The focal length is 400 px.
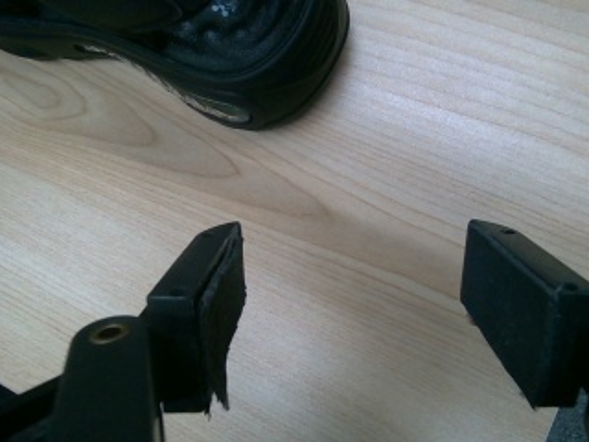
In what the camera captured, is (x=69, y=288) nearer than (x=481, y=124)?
No

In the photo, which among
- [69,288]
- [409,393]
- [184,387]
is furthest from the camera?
[69,288]

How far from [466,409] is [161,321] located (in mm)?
115

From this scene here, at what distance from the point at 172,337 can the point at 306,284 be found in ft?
0.279

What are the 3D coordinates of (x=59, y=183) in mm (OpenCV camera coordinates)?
(-99, -16, 175)

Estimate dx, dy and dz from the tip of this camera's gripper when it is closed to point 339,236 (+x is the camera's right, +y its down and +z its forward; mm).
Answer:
(1, -3, 38)

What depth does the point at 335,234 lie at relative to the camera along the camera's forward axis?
0.492 ft

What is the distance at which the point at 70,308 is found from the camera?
0.550 ft

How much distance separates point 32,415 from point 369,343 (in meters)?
0.105

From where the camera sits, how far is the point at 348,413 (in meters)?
0.141

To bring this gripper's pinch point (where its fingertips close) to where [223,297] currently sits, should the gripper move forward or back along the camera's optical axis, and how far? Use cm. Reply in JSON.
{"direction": "back", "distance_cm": 3.0}

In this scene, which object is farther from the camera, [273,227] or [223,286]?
[273,227]

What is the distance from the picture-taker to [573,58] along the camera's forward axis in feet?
0.461

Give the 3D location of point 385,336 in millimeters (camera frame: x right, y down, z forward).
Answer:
(33, 42, 142)

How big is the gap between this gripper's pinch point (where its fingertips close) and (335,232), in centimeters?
3.9

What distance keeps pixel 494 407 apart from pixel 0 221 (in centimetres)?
21.0

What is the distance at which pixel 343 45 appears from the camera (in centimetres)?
14.5

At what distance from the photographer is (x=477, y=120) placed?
0.145 metres

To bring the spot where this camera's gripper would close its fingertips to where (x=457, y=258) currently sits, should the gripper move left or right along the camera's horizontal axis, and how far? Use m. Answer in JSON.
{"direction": "right", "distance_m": 0.042}

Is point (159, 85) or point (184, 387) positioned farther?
point (159, 85)

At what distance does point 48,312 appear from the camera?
0.169 meters

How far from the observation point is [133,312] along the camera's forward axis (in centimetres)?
16.2

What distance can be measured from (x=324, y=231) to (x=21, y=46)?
0.482 feet

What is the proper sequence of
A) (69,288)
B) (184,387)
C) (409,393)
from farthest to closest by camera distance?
(69,288) > (409,393) > (184,387)

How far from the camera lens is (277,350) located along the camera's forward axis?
14.9cm

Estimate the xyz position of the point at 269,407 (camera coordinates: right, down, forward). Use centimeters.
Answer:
(-0.9, 6.9, 14.7)

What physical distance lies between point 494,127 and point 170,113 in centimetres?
12.8
